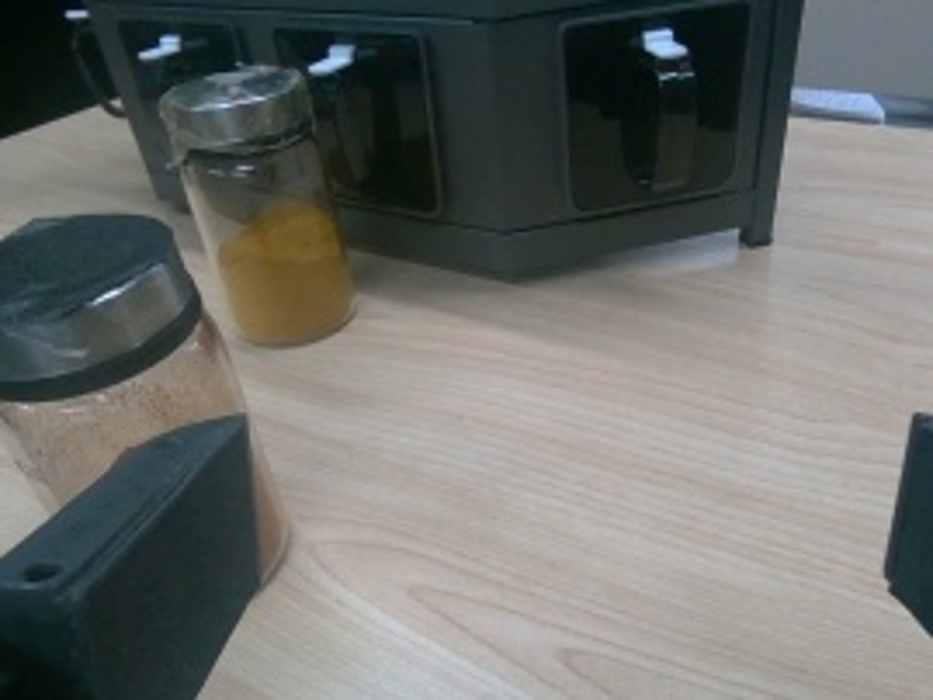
The spice jar at (237,112) vs the dark lid at (64,306), which is nearer the lens?
A. the dark lid
B. the spice jar
-> A
What size is the spice jar at (237,112) along its longest edge?
A. 20 centimetres
B. 35 centimetres
C. 12 centimetres
-> C
narrower than 3 centimetres, the spice jar at (237,112)?
A. Yes
B. No
-> B
